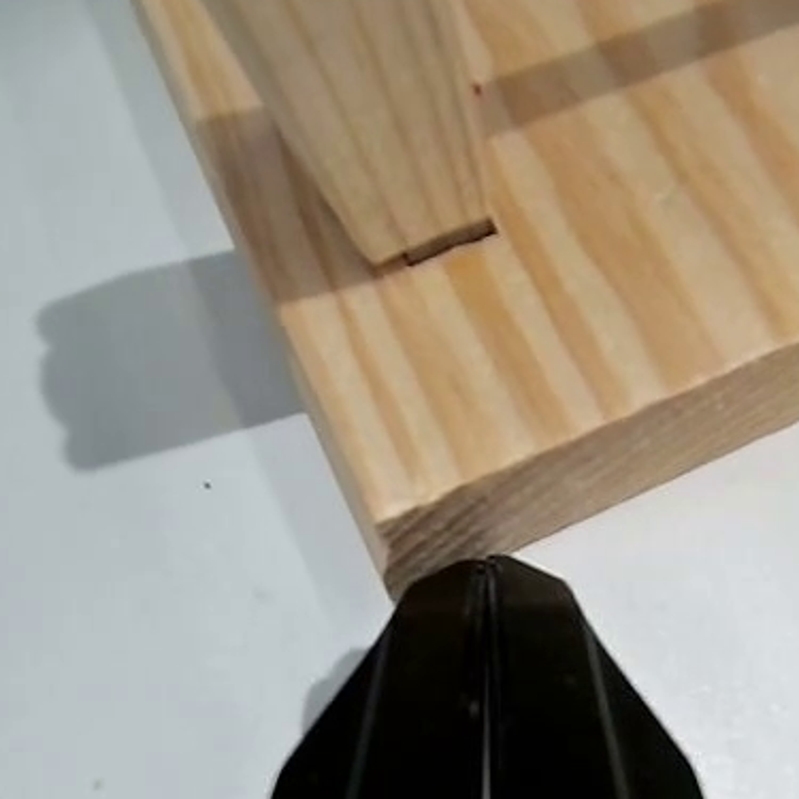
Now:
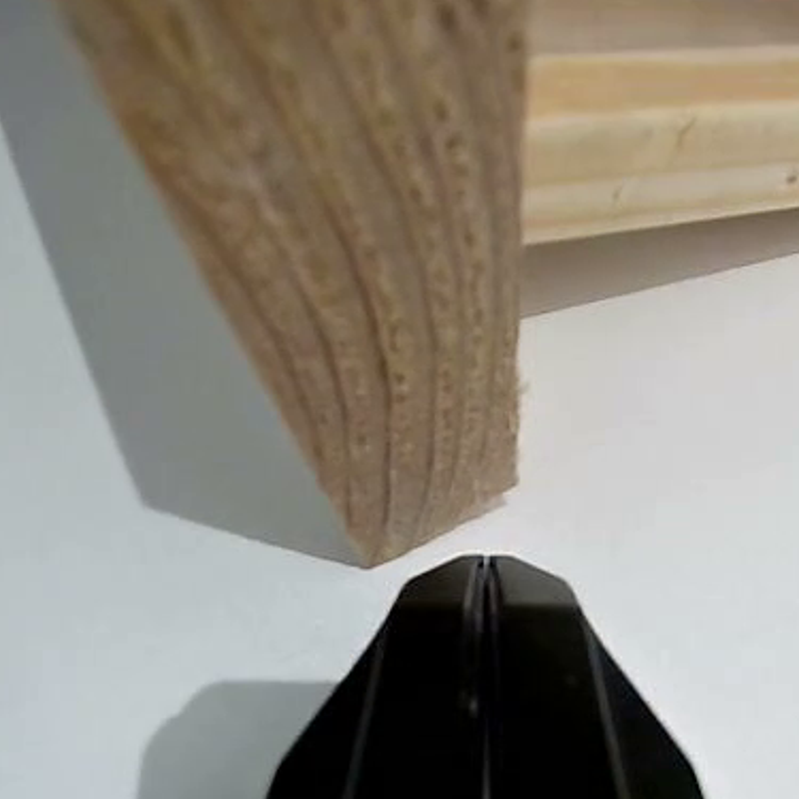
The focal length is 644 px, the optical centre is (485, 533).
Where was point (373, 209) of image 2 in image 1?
moved
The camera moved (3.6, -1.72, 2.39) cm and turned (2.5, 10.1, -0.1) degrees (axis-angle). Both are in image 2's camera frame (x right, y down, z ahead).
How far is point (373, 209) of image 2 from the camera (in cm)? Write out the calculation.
In image 1: it moved, so can't triangulate
Depth by eye: about 7.0 cm
